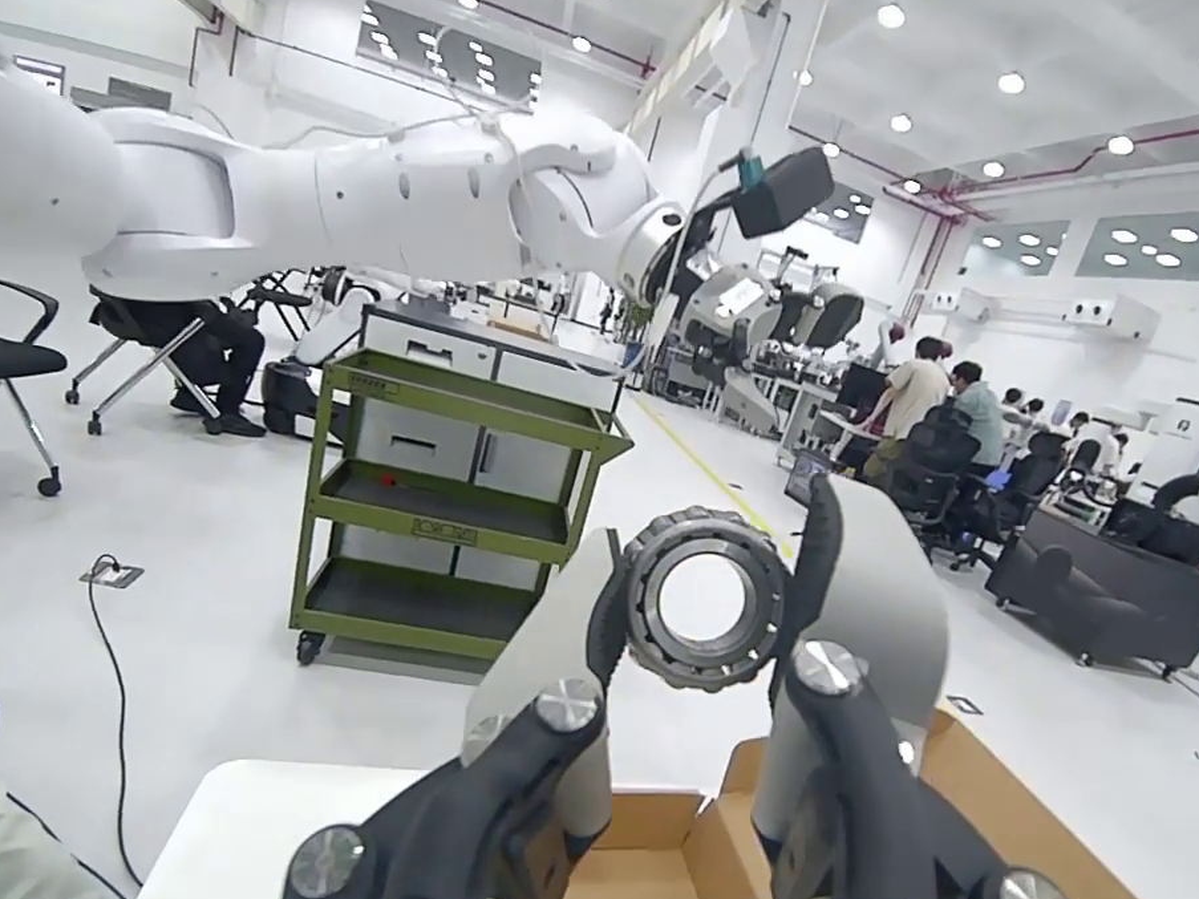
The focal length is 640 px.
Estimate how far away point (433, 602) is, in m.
1.71
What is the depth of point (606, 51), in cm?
598.1
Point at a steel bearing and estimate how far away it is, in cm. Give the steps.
Pixel: (717, 661)
Edge pixels: (702, 508), (713, 690)
Size in pixels = sqrt((713 - 702)^2 + (690 - 508)^2) = 182 px
Actual size: about 3.5 cm
Depth = focal length * actual size / size in pixels = 640 * 3.5 / 182 = 12.3 cm
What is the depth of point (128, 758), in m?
1.16
